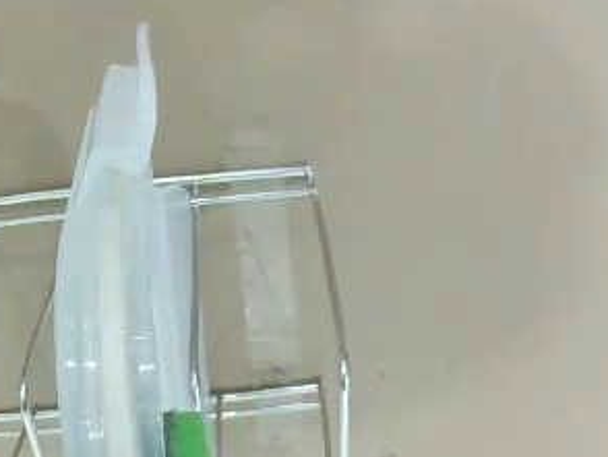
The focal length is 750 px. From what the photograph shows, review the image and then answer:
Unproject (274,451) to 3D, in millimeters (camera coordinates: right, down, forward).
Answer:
(-11, 89, 291)

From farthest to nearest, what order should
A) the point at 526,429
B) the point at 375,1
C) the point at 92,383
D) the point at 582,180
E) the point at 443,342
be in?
the point at 526,429, the point at 443,342, the point at 582,180, the point at 375,1, the point at 92,383

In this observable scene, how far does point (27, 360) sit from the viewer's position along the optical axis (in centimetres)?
25.9

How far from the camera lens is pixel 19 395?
27.1cm

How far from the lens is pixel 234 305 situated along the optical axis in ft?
0.857

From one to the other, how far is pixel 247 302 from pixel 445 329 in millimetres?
75

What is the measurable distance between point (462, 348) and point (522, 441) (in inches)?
2.34

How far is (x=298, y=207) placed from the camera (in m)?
0.249

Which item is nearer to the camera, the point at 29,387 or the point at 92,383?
the point at 92,383

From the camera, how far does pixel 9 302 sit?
0.831 feet

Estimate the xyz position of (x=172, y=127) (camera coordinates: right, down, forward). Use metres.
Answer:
(-0.041, -0.032, 0.234)

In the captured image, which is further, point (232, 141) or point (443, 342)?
point (443, 342)

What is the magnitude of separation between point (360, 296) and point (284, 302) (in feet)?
0.089

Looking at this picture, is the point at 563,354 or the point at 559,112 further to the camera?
the point at 563,354

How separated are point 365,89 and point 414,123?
2.0cm

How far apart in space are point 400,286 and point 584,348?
3.33 inches

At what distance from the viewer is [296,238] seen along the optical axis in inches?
9.98

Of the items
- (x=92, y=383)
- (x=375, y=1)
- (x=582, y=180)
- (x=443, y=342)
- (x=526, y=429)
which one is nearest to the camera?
(x=92, y=383)

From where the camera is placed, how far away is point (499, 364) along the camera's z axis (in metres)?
0.284

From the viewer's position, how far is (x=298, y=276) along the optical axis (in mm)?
260

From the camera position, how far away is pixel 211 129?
235 millimetres

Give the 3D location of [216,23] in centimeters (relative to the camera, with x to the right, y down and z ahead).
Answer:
(-2.5, -6.2, 22.1)

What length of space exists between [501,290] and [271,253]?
3.38 inches
